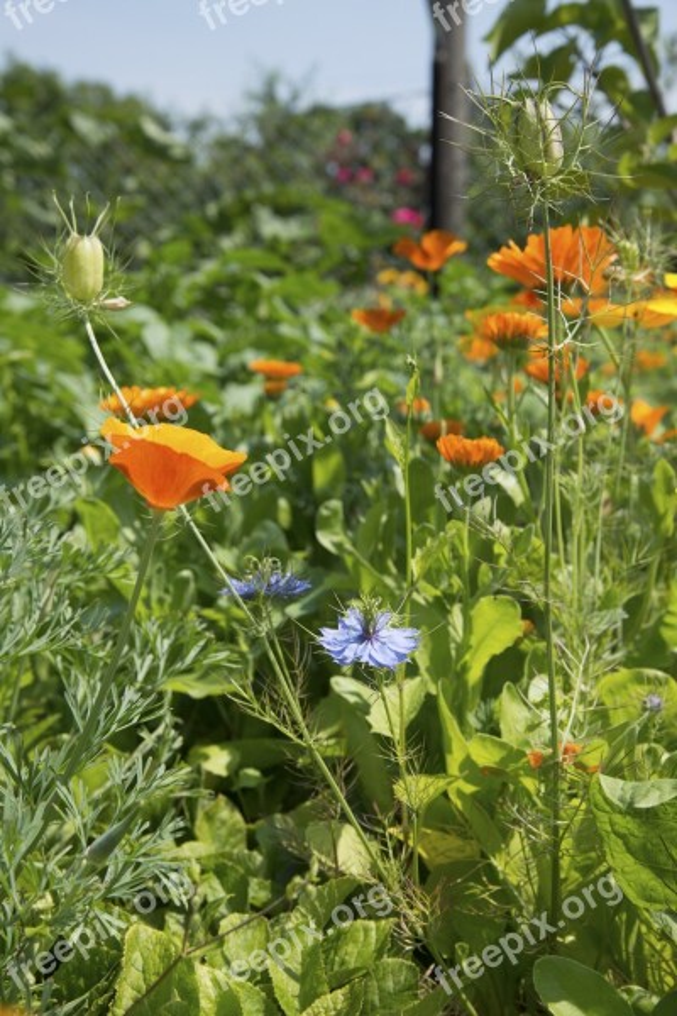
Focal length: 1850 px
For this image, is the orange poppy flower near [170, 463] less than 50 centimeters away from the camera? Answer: No
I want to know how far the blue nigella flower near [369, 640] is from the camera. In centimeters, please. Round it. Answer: 73 centimeters
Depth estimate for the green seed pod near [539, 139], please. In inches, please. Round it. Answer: 28 inches
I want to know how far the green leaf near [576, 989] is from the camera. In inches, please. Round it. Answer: 29 inches
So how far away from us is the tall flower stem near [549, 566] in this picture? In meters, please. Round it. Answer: 0.74 meters
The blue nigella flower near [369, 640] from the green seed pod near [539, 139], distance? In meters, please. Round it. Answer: 0.21 meters
